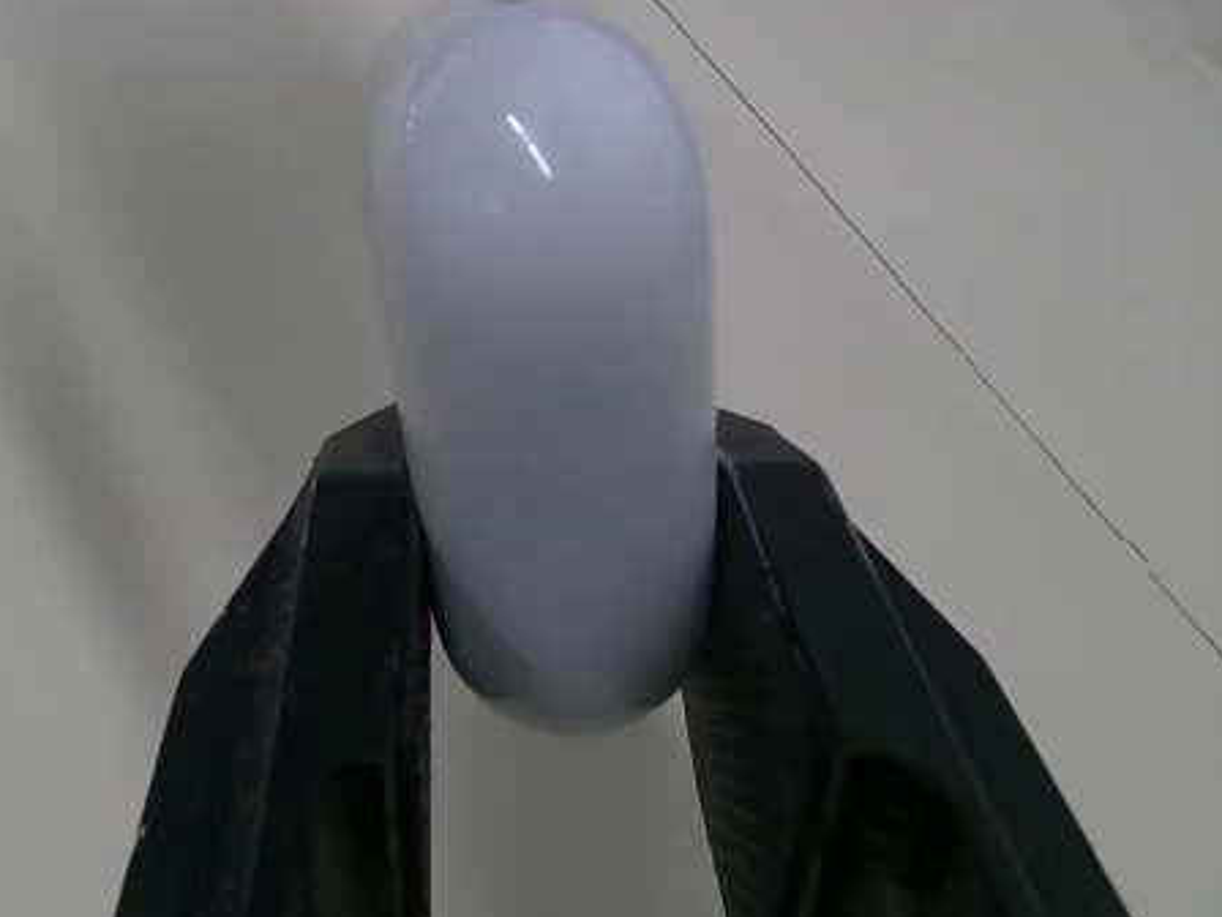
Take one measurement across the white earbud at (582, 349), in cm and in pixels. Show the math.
Actual span ~ 2.1 cm
Edge pixels: (397, 368), (709, 337)
Span in pixels = sqrt((709 - 397)**2 + (368 - 337)**2) = 314 px
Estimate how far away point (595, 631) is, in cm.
7.1
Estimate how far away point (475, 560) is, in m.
0.071
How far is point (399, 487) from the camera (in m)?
0.074
